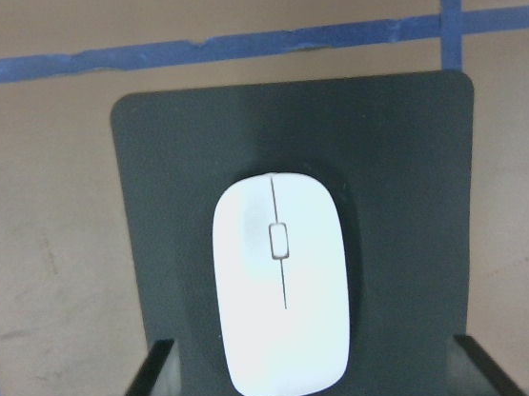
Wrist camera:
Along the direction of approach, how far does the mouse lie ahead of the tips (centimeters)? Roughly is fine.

The forward offset of the mouse from the gripper's fingertips along the tool axis is 3 cm.

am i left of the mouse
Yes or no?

No.

